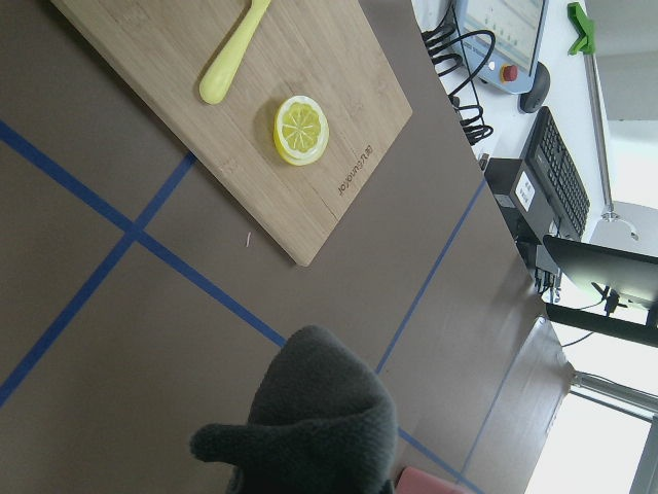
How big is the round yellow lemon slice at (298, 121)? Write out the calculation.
Real size: about 6.3 cm
Edges: (294, 96), (306, 165)
Size in the image = sqrt((306 - 294)^2 + (165 - 96)^2) = 70 px
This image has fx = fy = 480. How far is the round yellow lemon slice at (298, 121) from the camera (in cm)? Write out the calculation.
Distance from the camera = focal length * real size / size in the image = 480 * 6.3 / 70 = 43.2 cm
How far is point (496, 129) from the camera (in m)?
0.951
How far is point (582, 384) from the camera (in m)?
1.225
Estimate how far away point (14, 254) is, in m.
0.332
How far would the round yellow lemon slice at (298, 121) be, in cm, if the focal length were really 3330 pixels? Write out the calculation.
Distance from the camera = focal length * real size / size in the image = 3330 * 6.3 / 70 = 299.7 cm
